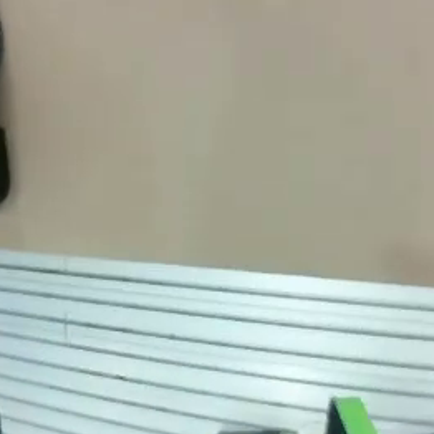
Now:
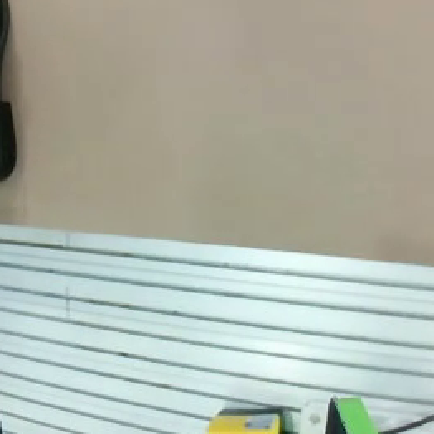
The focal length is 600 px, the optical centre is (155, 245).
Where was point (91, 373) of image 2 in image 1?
[90, 397]
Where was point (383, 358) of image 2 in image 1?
[379, 379]
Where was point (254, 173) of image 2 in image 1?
[244, 196]
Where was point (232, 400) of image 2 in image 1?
[229, 422]
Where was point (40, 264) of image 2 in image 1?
[38, 288]
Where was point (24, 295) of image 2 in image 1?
[22, 319]
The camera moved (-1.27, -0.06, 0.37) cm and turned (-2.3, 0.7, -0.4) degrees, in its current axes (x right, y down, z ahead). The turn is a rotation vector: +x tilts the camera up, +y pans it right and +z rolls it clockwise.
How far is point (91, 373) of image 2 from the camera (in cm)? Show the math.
Same point in image 1: (90, 397)
Lens distortion: small
Corrected for the turn = (90, 397) rotated by (2.3, -0.7, 0.4) degrees = (82, 371)
Disparity in x = 82 - 91 = -9 px, too small to triangulate
Depth by eye ≈ 72.0 cm
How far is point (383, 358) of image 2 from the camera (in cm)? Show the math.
Same point in image 1: (379, 379)
Lens distortion: too large to triangulate
Depth by eye ≈ 56.9 cm
